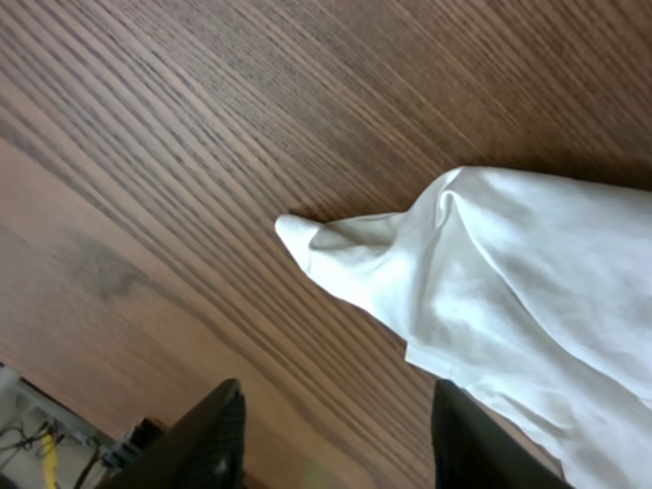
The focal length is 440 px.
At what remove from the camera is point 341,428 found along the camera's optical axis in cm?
26.0

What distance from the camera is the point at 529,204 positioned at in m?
0.148

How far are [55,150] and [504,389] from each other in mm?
232

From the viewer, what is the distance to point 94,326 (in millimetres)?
273

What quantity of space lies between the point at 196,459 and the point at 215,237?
0.151 m

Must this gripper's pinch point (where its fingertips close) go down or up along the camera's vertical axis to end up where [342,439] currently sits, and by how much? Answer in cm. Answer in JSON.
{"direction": "down", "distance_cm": 8.4}

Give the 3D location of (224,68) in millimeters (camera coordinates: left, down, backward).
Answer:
(38, -66, -166)

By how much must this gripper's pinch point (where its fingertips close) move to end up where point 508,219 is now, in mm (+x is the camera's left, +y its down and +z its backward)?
(-61, -43, -56)

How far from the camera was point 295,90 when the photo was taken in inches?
6.39

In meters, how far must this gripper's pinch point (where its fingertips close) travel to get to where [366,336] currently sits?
0.123

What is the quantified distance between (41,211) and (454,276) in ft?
0.688

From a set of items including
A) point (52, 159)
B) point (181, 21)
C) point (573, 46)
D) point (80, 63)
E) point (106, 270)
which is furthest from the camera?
point (106, 270)

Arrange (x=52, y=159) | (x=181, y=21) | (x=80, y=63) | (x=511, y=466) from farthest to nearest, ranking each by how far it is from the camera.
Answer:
(x=52, y=159), (x=80, y=63), (x=181, y=21), (x=511, y=466)

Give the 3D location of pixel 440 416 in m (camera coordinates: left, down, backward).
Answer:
(-0.023, 0.034, -0.087)

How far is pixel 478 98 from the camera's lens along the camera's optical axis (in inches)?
5.75

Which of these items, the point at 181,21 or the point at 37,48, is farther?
the point at 37,48

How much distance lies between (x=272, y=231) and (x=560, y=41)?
130 millimetres

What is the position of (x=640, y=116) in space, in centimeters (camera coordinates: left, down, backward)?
(-10.0, -4.1, -13.5)

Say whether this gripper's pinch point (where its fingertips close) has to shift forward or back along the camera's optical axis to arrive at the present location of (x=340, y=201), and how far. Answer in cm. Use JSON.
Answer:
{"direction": "forward", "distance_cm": 8.6}

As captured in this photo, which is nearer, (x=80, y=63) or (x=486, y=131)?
(x=486, y=131)

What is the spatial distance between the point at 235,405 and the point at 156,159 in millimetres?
139

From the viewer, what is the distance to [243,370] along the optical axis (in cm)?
25.5

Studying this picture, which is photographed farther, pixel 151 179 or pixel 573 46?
pixel 151 179

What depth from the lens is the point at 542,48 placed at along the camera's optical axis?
0.134 meters

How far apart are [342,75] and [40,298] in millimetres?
235

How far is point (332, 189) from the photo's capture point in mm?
180

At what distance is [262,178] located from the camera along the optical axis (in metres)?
0.186
